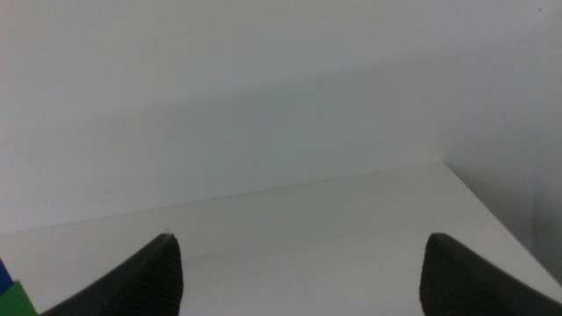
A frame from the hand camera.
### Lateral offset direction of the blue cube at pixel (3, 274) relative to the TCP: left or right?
Left

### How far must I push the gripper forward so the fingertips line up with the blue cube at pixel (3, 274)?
0.177 m

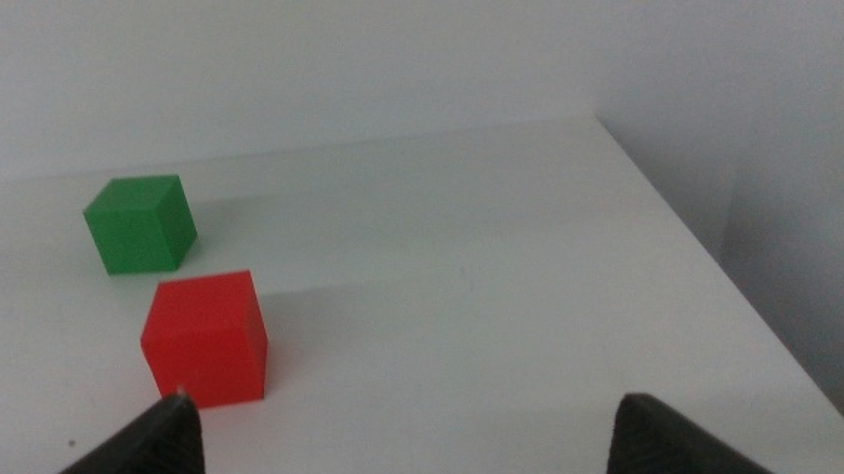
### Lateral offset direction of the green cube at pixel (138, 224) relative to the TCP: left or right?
Left

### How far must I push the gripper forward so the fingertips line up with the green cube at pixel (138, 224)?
0.329 m

